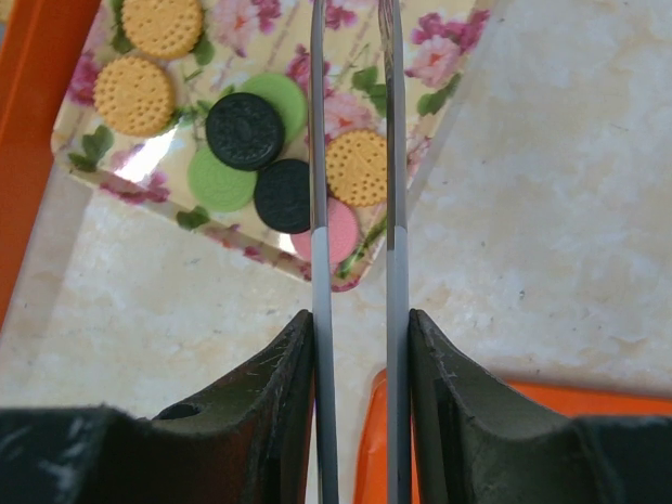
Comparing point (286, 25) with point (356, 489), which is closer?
point (286, 25)

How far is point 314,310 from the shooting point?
132mm

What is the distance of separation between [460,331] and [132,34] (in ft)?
0.919

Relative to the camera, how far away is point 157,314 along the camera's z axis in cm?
32.6

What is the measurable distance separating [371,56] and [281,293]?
16.4 centimetres

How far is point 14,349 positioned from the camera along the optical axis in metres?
0.335

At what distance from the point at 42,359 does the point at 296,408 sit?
1.016 feet

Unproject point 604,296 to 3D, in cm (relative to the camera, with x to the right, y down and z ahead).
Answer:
(18.5, 3.1, 30.6)

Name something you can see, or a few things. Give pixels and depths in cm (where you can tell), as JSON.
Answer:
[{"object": "pink cookie", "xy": [335, 232]}, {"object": "floral tray", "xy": [438, 56], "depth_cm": 29.3}]

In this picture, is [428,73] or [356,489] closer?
[428,73]

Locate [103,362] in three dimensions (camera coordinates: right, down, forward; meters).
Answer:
(-0.157, 0.075, 0.332)

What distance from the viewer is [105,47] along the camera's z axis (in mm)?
302

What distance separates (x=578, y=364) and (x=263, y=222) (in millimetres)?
235

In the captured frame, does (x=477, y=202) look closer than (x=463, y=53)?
No

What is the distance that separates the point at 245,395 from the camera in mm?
83

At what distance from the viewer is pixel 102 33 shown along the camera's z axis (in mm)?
300

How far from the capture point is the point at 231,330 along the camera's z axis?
32.4 cm

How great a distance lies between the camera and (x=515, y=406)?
7.3 cm
